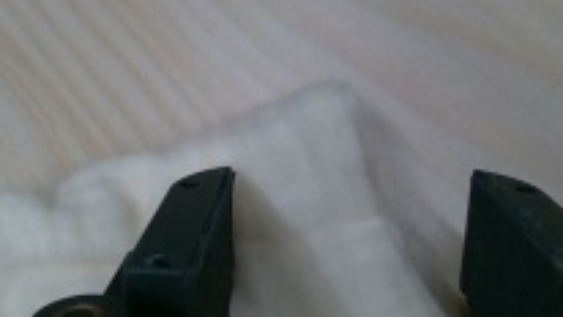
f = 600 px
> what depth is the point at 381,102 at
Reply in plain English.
Measured from the camera, the point at 381,102 is 13.0 centimeters away.
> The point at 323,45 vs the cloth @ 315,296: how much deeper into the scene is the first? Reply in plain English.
The distance from the camera to the point at 323,45 exceeds that to the cloth @ 315,296 by 4.4 centimeters.
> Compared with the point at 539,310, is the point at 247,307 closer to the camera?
No
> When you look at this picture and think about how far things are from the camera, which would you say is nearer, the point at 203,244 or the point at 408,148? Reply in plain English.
Measured from the camera, the closer of the point at 203,244 and the point at 408,148 is the point at 203,244.
